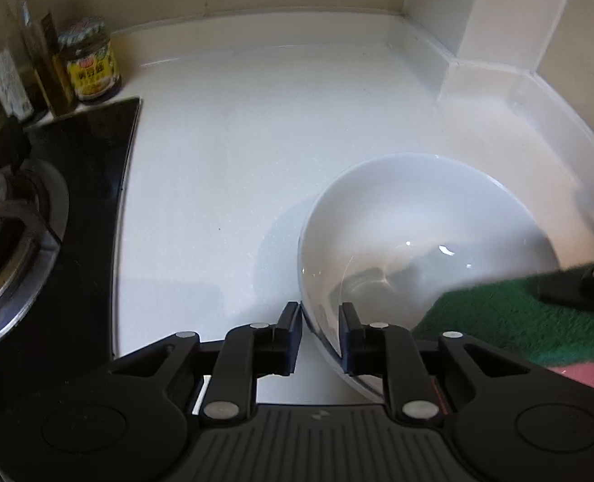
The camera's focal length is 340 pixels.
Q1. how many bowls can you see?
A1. there's one bowl.

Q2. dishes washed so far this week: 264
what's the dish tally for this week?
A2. 264 dishes

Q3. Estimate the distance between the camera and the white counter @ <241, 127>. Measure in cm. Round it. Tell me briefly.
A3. That's 32 cm.

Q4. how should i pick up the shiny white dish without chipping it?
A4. grip it gently by the rim and keep it from knocking against hard surfaces.

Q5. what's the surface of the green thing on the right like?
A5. fuzzy and rough-looking

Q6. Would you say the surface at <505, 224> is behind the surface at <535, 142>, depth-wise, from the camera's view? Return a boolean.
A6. false

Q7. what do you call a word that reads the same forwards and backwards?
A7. a palindrome

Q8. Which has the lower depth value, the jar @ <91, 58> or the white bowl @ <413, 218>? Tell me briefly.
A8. Looks like the white bowl.

